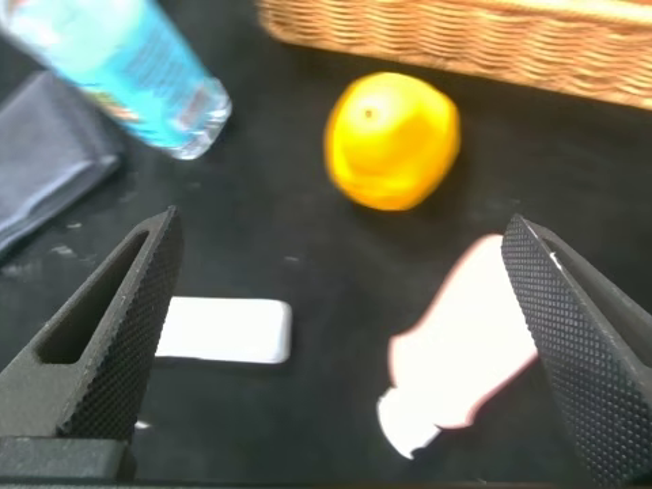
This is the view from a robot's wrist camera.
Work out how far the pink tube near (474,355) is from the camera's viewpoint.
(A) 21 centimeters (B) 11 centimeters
A
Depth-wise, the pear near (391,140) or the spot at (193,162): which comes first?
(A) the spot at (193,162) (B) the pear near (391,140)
B
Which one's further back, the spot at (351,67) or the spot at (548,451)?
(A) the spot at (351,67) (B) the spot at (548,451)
A
